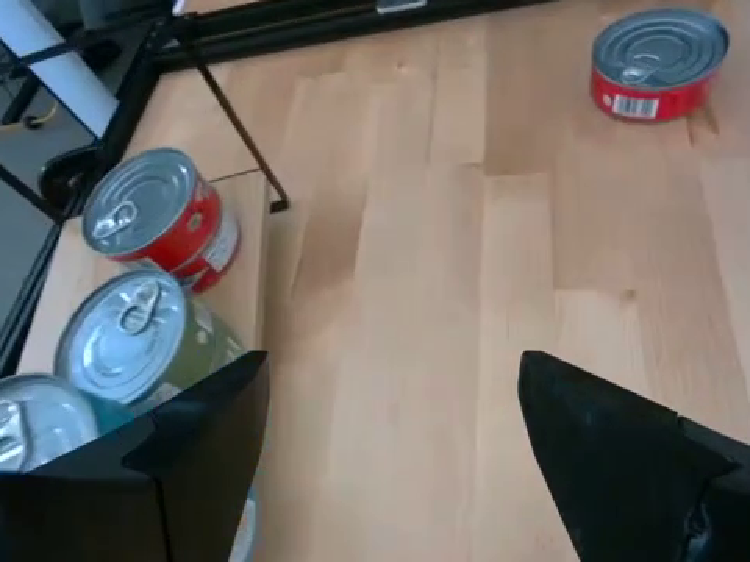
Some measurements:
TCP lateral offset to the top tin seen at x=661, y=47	8.3 inches right.
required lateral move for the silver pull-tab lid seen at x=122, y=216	Left.
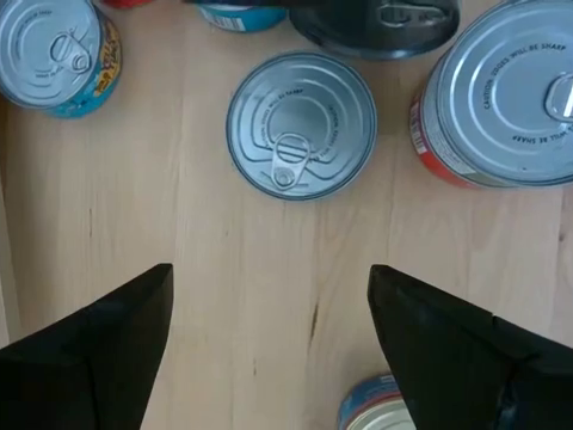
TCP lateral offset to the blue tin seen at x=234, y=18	0.3 inches left.
